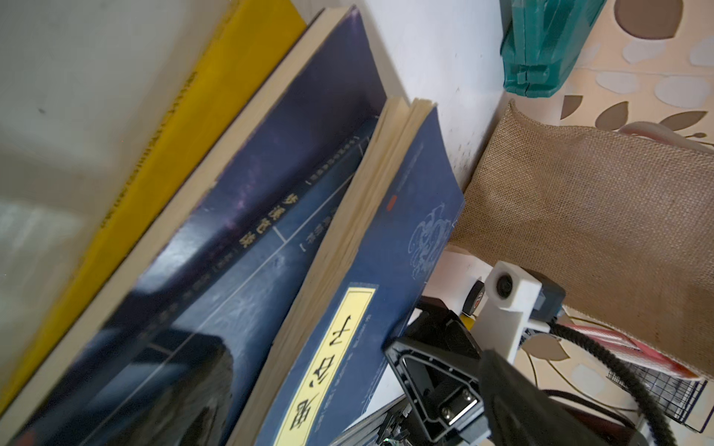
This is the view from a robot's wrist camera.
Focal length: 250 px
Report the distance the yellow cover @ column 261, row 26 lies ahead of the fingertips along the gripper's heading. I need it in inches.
1.7
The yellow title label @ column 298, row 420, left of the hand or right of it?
left
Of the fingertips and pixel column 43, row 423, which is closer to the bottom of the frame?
pixel column 43, row 423
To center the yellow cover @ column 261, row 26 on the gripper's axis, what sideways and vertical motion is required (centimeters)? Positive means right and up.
[-3.3, 10.6]
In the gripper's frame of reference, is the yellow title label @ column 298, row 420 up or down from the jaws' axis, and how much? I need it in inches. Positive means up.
-1.9
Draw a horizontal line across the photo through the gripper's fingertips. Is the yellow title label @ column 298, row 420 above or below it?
below
